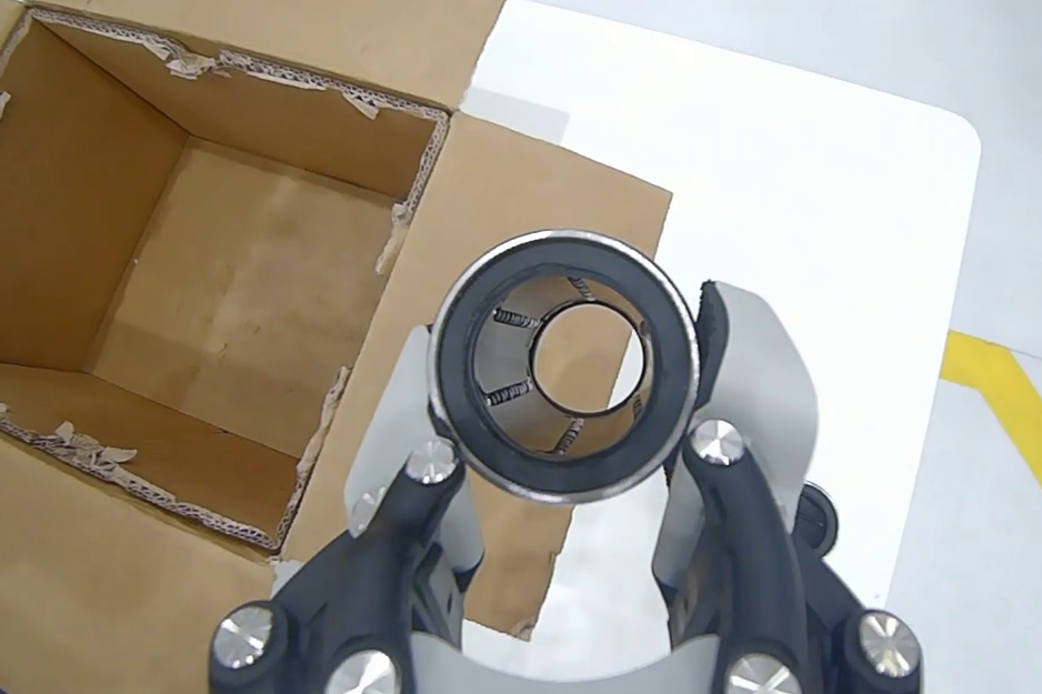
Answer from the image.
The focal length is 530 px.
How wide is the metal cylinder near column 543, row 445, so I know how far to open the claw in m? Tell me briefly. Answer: Around 0.049 meters, I'd say.
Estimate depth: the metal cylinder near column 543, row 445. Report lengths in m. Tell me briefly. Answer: Roughly 0.101 meters.
